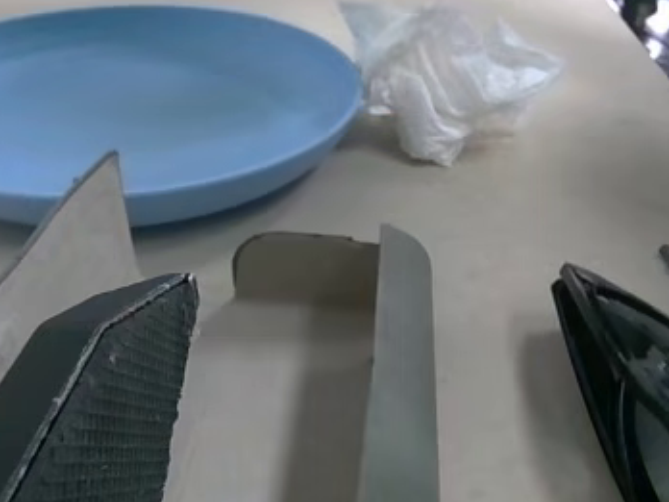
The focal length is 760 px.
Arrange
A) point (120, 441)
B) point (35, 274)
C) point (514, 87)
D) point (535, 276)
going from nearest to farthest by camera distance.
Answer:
point (120, 441)
point (35, 274)
point (535, 276)
point (514, 87)

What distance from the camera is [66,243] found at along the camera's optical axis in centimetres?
16.4

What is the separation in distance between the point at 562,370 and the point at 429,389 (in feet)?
0.163

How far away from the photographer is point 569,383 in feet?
0.616

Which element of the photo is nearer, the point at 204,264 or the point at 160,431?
the point at 160,431

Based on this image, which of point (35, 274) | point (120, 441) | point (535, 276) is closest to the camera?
point (120, 441)

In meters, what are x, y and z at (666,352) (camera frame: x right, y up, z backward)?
(0.079, -0.024, -0.175)

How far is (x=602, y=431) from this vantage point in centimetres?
17.0

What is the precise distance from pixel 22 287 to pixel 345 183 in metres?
0.152

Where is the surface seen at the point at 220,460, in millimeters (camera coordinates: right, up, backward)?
(-25, -47, -171)

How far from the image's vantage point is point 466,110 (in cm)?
29.6

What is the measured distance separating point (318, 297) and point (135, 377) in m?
0.130

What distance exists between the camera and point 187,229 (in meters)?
0.246

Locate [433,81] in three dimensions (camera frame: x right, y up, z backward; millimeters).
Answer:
(39, 67, -296)

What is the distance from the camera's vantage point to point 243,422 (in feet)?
0.591

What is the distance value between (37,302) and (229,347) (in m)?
0.059

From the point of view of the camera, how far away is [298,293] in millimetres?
212

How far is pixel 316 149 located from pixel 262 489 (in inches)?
5.06

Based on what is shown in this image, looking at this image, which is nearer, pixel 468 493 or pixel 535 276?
pixel 468 493

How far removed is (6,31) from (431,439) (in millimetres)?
285

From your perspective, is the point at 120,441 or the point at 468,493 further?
the point at 468,493

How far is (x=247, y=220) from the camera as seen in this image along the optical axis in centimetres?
25.3

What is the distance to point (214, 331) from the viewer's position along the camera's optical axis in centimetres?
20.5
